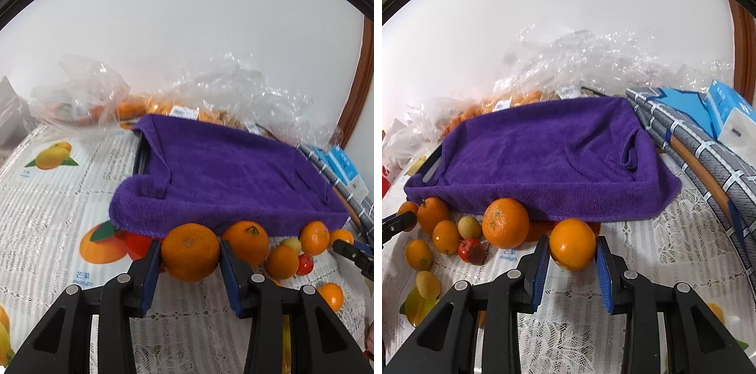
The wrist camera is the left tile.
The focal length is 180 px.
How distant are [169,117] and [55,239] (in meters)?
0.244

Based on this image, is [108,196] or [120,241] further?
[108,196]

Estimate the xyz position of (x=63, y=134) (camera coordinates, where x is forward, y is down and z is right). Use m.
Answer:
(0.244, -0.096, -0.214)

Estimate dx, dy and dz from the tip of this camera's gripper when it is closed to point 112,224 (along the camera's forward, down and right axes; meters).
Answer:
(0.021, -0.011, -0.070)

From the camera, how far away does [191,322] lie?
0.327 feet

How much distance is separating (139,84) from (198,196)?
13.58 inches

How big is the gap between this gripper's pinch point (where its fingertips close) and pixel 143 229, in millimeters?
41

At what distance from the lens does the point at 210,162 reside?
25.9 centimetres

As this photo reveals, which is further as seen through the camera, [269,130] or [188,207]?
[269,130]

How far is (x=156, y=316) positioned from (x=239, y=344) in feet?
0.218

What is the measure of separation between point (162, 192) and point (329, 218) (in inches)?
8.84

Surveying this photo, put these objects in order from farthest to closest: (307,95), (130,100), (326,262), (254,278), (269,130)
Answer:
(307,95), (269,130), (130,100), (326,262), (254,278)

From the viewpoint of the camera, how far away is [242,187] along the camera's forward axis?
228mm

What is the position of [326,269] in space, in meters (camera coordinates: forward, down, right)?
(0.154, 0.102, 0.179)

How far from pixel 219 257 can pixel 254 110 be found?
41.0 cm

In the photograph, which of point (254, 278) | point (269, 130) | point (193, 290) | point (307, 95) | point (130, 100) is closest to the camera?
point (254, 278)

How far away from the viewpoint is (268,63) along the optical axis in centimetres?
36.6

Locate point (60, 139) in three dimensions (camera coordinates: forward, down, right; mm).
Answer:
(231, -83, -209)

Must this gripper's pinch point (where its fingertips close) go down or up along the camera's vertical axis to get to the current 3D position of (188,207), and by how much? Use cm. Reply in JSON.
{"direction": "up", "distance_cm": 2.8}

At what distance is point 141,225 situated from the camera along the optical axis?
0.138 meters

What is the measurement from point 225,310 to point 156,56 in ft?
1.574

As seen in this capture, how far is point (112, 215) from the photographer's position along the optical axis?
5.35 inches

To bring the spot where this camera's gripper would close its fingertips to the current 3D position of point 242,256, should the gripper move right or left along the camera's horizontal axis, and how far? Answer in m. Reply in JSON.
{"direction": "right", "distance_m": 0.041}

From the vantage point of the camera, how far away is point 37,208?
0.445ft

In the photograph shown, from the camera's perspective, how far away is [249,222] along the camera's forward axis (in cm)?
14.2

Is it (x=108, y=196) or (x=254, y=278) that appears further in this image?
(x=108, y=196)

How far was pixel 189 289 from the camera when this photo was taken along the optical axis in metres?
0.120
